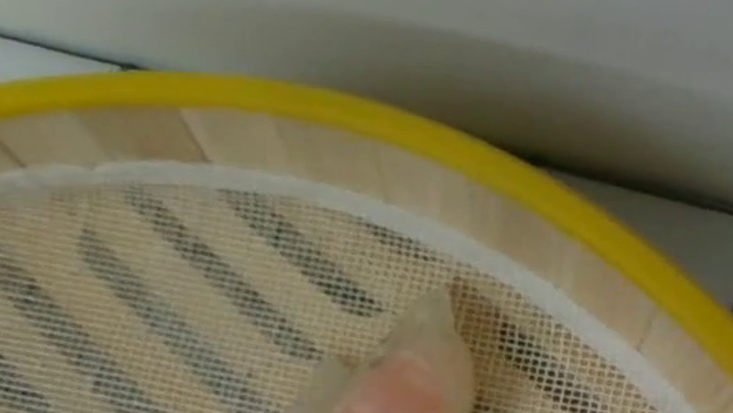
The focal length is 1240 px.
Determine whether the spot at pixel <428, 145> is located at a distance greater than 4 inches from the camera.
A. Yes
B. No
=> A
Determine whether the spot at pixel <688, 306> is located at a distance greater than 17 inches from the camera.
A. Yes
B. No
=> B
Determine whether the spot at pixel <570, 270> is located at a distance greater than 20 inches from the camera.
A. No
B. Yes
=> A
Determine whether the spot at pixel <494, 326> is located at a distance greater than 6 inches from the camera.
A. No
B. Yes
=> B
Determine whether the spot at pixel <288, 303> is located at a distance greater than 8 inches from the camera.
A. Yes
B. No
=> A
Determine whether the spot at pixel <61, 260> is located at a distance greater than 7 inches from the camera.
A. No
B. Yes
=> B
